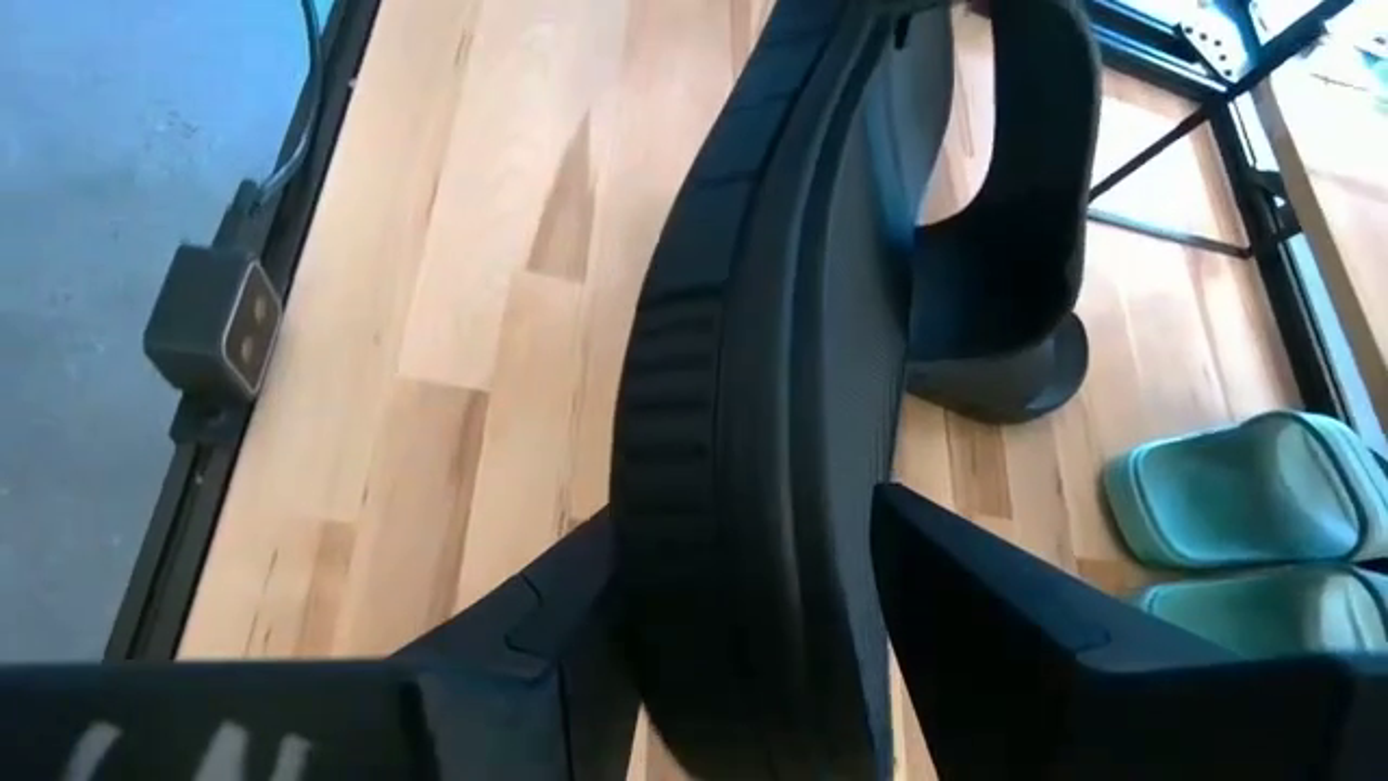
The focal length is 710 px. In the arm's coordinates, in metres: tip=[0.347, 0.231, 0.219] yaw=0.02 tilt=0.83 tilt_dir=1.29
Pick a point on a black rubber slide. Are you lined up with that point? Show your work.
Black rubber slide: at (760, 398)
Going straight down, the gripper lands at: (570, 636)
Gap right in the image: about -0.018 m (as if seen from straight overhead; perspective puts the point's pixel right of the landing spot)
Gap up in the image: about 0.001 m
Image right, in the arm's axes = (cos(yaw), sin(yaw)) = (cos(0.02), sin(0.02)) = (1.000, 0.020)
Image up, in the arm's axes = (-sin(yaw), cos(yaw)) = (-0.020, 1.000)
Move = gap right * image right + gap up * image up = -0.018 * (1.000, 0.020) + 0.001 * (-0.020, 1.000) = (-0.018, 0.001) m
Target = tip + move = (0.347, 0.231) + (-0.018, 0.001) = (0.329, 0.232) m
Distance to move = sqrt((-0.018)^2 + 0.001^2) = 0.018 m
Lined up (within 0.02 m)? 0.018 < 0.02, so yes
